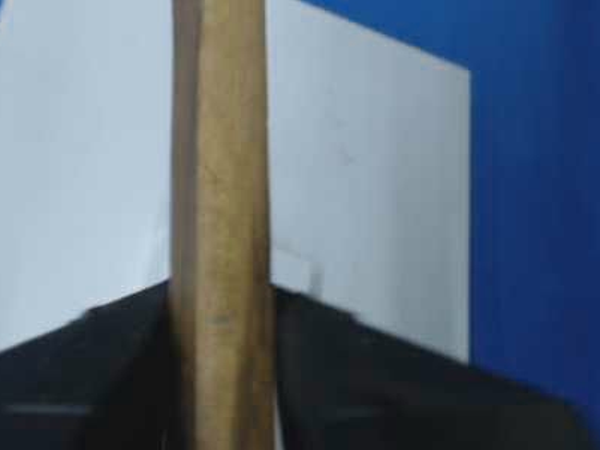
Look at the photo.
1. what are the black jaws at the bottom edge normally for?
They're for grasping and holding objects.
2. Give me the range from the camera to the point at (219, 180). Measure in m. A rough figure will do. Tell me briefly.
The point at (219, 180) sits about 0.13 m away.
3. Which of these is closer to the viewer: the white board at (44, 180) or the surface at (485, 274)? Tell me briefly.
the white board at (44, 180)
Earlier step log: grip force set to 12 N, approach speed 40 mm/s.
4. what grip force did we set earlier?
12 N
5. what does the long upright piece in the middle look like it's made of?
It looks like wood.
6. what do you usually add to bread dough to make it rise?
Yeast
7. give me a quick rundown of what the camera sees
A long tan rod runs from the top of the view to the bottom, in front of a flat white panel on a blue background. Dark, blurry jaws sit on both sides of the rod at the bottom, and a small pale piece shows just behind it.
